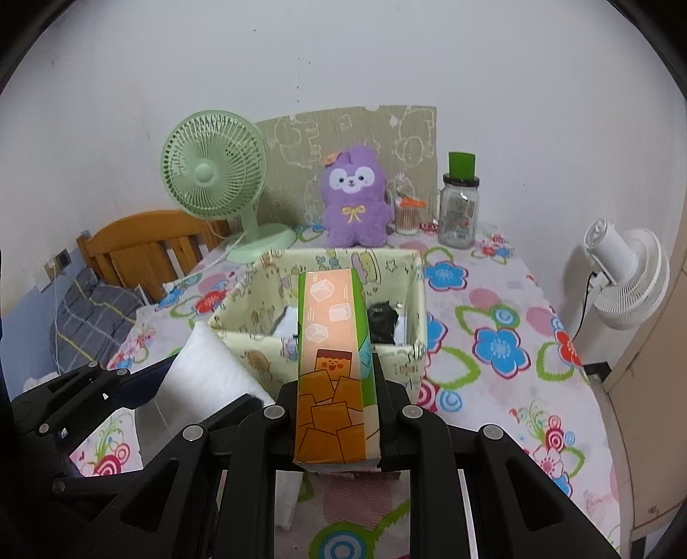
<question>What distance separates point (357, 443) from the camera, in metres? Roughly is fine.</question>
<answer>I'd estimate 0.06 m.</answer>
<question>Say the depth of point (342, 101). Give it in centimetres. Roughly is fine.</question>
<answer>Roughly 46 cm.</answer>
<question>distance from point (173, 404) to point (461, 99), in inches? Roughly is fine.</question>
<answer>approx 26 in</answer>
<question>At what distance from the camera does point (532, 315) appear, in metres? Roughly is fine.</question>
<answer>It's roughly 0.31 m from the lens.</answer>
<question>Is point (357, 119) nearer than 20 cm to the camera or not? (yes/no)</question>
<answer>no</answer>
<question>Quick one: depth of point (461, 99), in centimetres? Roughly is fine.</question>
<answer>Close to 41 cm.</answer>
